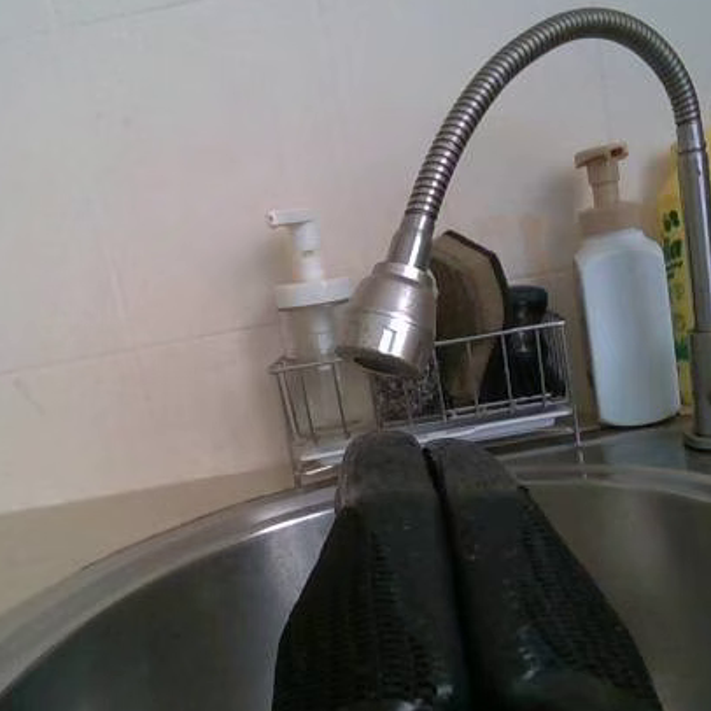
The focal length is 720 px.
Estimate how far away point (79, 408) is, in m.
0.555
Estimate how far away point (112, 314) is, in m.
0.541
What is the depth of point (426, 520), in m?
0.073
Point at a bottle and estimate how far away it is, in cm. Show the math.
Position in the image: (619, 263)
Endpoints: (603, 146), (643, 424)
Span in the image = √((643 - 603)² + (424 - 146)²) = 281 px
True span ≈ 18.4 cm
Depth = focal length · true span / span in the image = 720 · 18.4 / 281 = 47.1 cm
